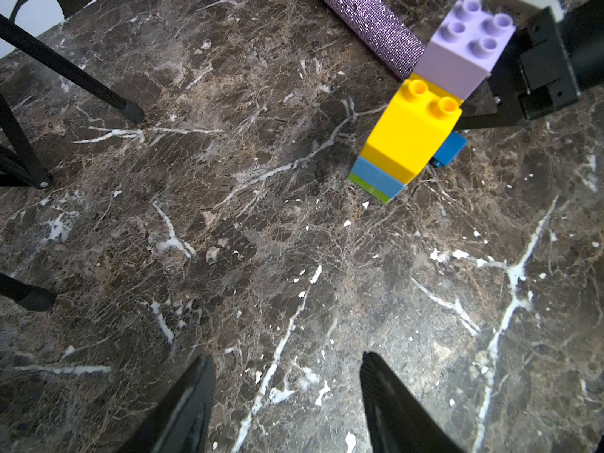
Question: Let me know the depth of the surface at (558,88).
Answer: 19.0cm from the camera.

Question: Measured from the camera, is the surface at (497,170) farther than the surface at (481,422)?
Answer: Yes

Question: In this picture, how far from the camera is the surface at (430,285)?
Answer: 25.2cm or so.

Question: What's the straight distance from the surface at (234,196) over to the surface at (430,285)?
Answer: Roughly 20.9cm in a straight line.

